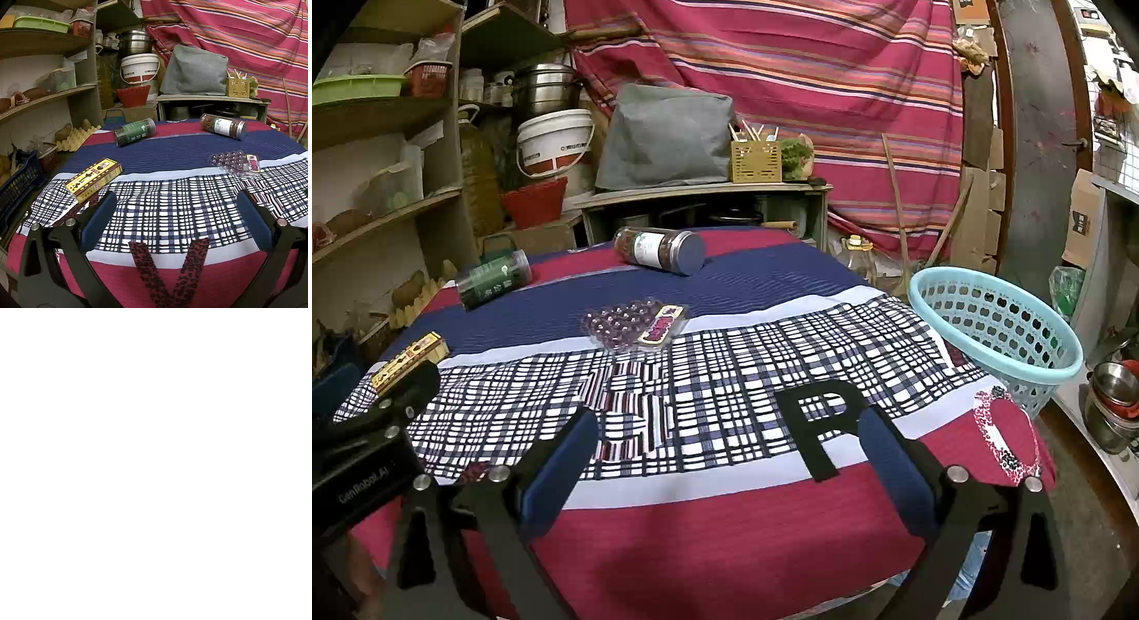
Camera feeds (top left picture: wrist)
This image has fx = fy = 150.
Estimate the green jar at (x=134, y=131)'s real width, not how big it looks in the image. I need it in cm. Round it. 6 centimeters
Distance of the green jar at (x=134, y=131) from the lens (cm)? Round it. 42 centimeters
